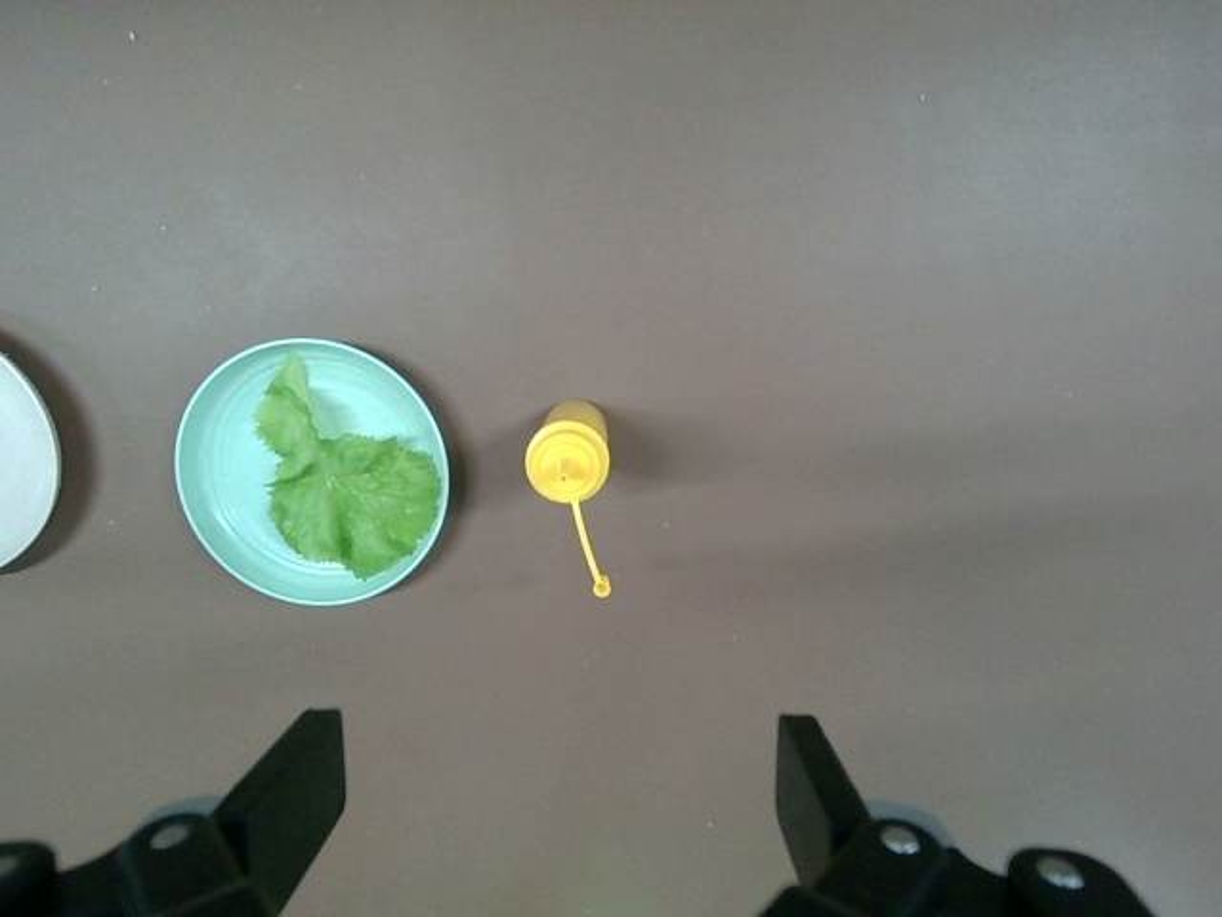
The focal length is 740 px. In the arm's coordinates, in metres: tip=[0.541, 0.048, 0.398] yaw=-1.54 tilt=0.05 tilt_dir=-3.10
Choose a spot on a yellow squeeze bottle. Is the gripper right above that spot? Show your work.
Yellow squeeze bottle: at (566, 453)
Going straight down, the gripper lands at: (591, 494)
Offset right in the image ≈ -0.014 m
Offset up in the image ≈ 0.023 m
Image right, in the arm's axes = (cos(yaw), sin(yaw)) = (cos(-1.54), sin(-1.54)) = (0.031, -1.000)
Image up, in the arm's axes = (-sin(yaw), cos(yaw)) = (1.000, 0.031)
Move = offset right × image right + offset up × image up = -0.014 × (0.031, -1.000) + 0.023 × (1.000, 0.031) = (0.023, 0.015) m
Goal = tip + move = (0.541, 0.048) + (0.023, 0.015) = (0.564, 0.063) m
Distance to move = √(0.023² + 0.015²) = 0.027 m
Lined up (within 0.02 m)? 0.027 ≥ 0.02, so no
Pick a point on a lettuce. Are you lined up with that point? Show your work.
Lettuce: at (354, 497)
Going straight down, the gripper lands at: (591, 494)
Offset right in the image ≈ -0.181 m
Offset up in the image ≈ -0.027 m
Image right, in the arm's axes = (cos(yaw), sin(yaw)) = (cos(-1.54), sin(-1.54)) = (0.031, -1.000)
Image up, in the arm's axes = (-sin(yaw), cos(yaw)) = (1.000, 0.031)
Move = offset right × image right + offset up × image up = -0.181 × (0.031, -1.000) + (-0.027) × (1.000, 0.031) = (-0.033, 0.180) m
Goal = tip + move = (0.541, 0.048) + (-0.033, 0.180) = (0.508, 0.228) m
Distance to move = √((-0.033)² + 0.180²) = 0.183 m
Lined up (within 0.02 m)? 0.183 ≥ 0.02, so no
